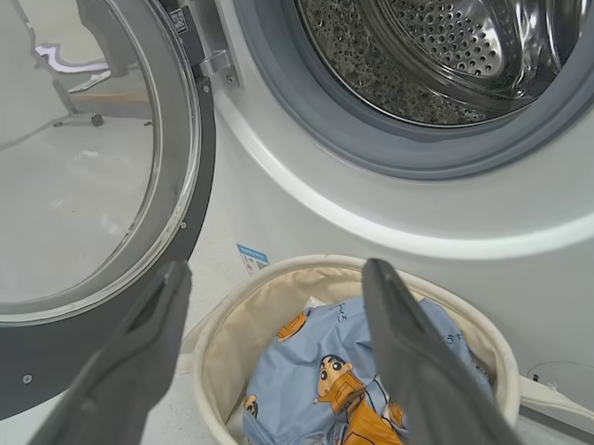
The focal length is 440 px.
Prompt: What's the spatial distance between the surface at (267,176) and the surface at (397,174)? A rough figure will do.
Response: 166 mm

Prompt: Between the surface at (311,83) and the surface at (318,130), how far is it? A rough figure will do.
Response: 54 mm

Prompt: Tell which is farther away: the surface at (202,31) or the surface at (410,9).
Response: the surface at (410,9)

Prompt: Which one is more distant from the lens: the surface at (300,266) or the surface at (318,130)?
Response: the surface at (300,266)

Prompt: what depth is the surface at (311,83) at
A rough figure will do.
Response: 467 mm

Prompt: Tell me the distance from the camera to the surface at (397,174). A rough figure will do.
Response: 435 mm

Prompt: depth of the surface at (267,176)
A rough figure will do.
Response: 530 mm

